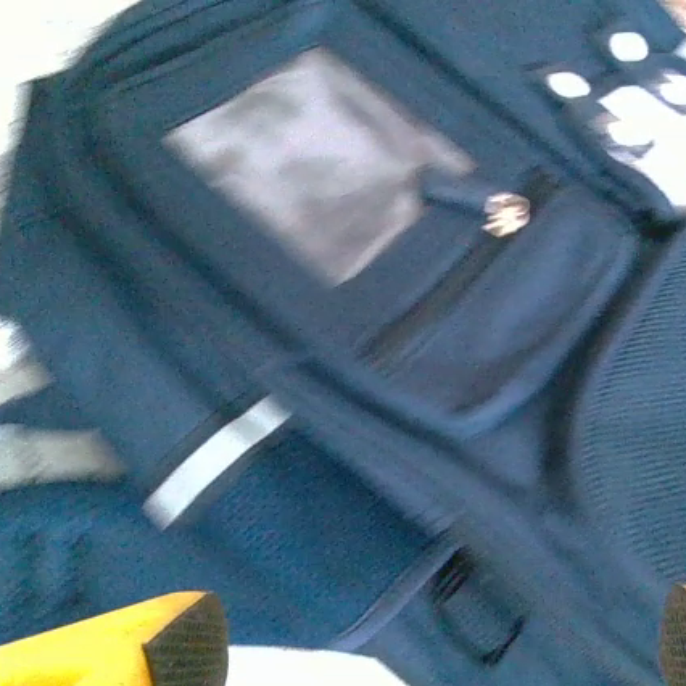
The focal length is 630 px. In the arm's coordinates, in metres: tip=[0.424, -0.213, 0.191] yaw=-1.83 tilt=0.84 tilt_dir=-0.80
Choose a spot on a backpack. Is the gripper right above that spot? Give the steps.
Backpack: at (414, 297)
Going straight down, the gripper lands at: (249, 581)
Gap right in the picture ~ 0.039 m
Gap up in the picture ~ 0.089 m
Picture right, in the arm's axes = (cos(yaw), sin(yaw)) = (cos(-1.83), sin(-1.83)) = (-0.256, -0.967)
Picture up, in the arm's axes = (-sin(yaw), cos(yaw)) = (0.967, -0.256)
Move = gap right * picture right + gap up * picture up = 0.039 * (-0.256, -0.967) + 0.089 * (0.967, -0.256) = (0.076, -0.060) m
Target = tip + move = (0.424, -0.213) + (0.076, -0.060) = (0.500, -0.273) m
Length of the move = sqrt(0.076**2 + (-0.060)**2) = 0.097 m
Lined up (within 0.02 m)? 0.097 >= 0.02, so no
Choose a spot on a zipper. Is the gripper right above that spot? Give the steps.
Zipper: at (503, 210)
Going straight down, the gripper lands at: (249, 581)
Gap right in the picture ~ 0.073 m
Gap up in the picture ~ 0.127 m
Picture right, in the arm's axes = (cos(yaw), sin(yaw)) = (cos(-1.83), sin(-1.83)) = (-0.256, -0.967)
Picture up, in the arm's axes = (-sin(yaw), cos(yaw)) = (0.967, -0.256)
Move = gap right * picture right + gap up * picture up = 0.073 * (-0.256, -0.967) + 0.127 * (0.967, -0.256) = (0.104, -0.103) m
Target = tip + move = (0.424, -0.213) + (0.104, -0.103) = (0.528, -0.316) m
Length of the move = sqrt(0.104**2 + (-0.103)**2) = 0.146 m
Lined up (within 0.02 m)? 0.146 >= 0.02, so no
